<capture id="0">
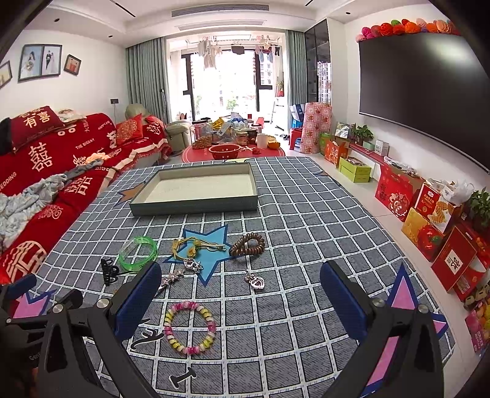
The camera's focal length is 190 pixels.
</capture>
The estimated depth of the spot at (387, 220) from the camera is 47.5 in.
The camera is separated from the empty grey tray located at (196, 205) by 15.1 in.
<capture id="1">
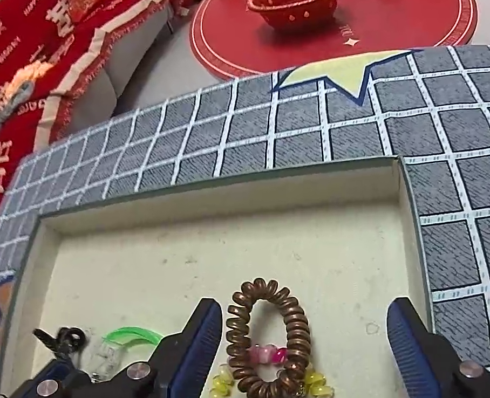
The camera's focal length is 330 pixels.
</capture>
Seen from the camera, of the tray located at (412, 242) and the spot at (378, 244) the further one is the spot at (378, 244).
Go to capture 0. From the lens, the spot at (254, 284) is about 9.5 in away.
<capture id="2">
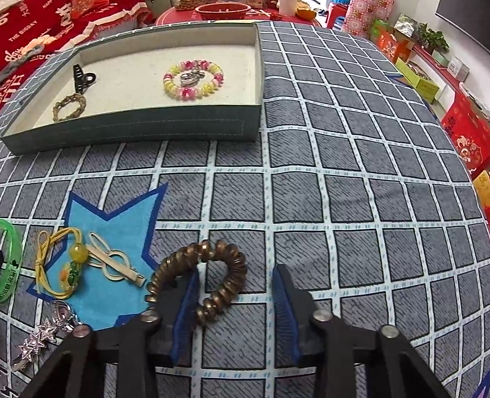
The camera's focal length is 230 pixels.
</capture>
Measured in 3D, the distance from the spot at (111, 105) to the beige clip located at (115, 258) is 6.5 in.
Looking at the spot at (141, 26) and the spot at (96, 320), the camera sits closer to the spot at (96, 320).
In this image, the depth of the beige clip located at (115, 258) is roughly 5.0 in.
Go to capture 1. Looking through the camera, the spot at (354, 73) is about 9.9 in away.
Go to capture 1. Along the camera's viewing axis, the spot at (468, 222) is 5.9 in out.
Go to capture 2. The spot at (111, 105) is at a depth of 7.9 in.
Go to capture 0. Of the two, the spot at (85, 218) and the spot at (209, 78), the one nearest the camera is the spot at (85, 218).
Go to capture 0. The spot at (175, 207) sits 15.2 in from the camera.
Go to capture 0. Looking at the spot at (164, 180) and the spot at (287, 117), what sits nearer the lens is the spot at (164, 180).
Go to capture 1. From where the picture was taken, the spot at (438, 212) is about 6.3 in away.
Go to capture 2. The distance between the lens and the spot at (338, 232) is 5.6 in.
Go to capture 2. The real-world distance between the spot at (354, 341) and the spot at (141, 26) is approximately 100.1 in.
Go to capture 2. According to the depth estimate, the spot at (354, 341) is 2.5 in from the camera.
